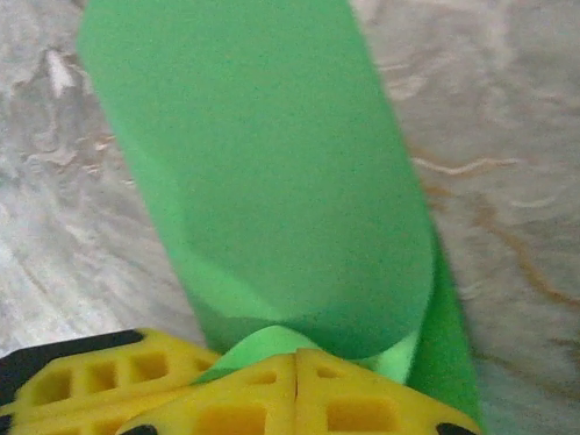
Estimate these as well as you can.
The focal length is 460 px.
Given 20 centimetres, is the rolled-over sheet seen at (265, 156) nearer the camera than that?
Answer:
yep
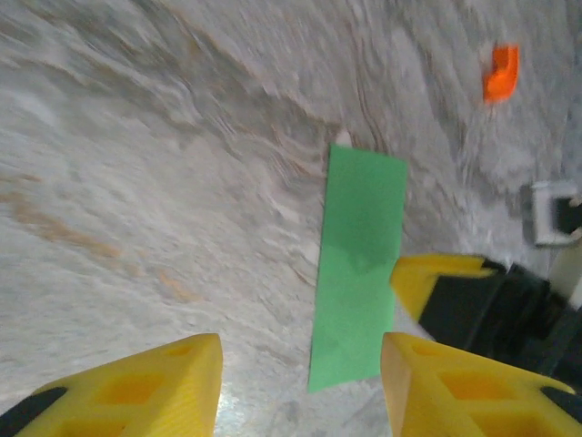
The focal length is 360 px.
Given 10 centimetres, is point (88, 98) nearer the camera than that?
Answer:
nope
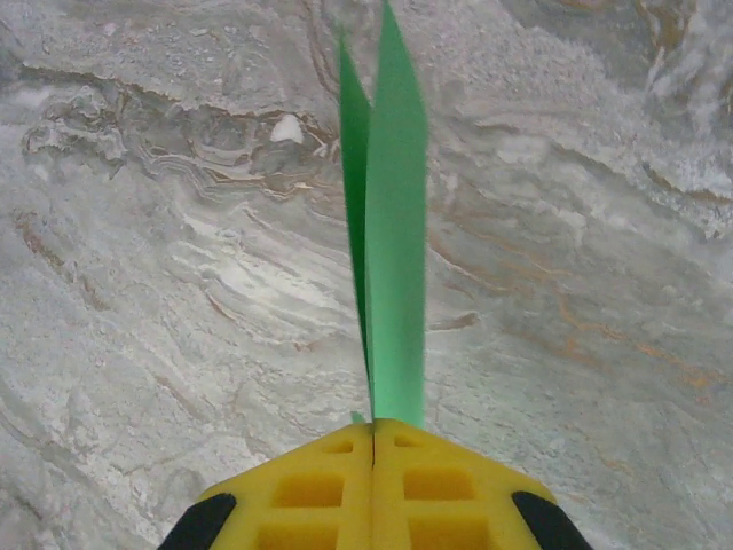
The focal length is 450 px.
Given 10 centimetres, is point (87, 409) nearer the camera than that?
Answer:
nope
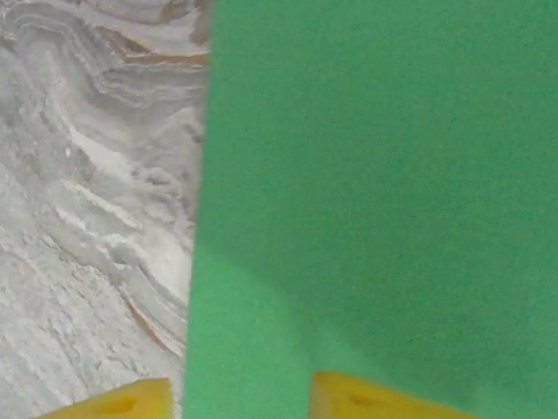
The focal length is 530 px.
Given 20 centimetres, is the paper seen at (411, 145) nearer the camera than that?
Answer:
yep
